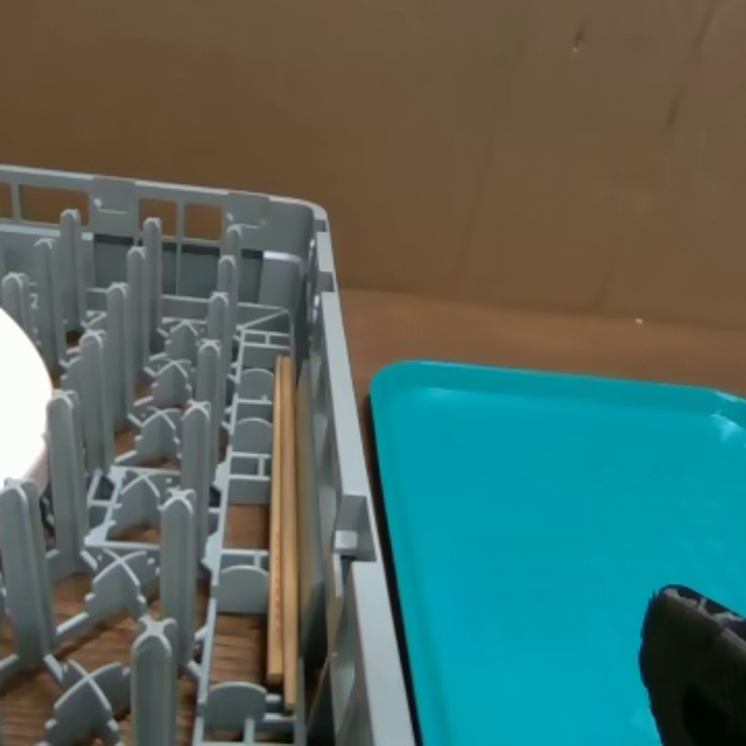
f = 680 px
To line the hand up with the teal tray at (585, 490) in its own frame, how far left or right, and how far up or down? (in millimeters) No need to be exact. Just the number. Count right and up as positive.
155, -164
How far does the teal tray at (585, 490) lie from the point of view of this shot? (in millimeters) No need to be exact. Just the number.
398
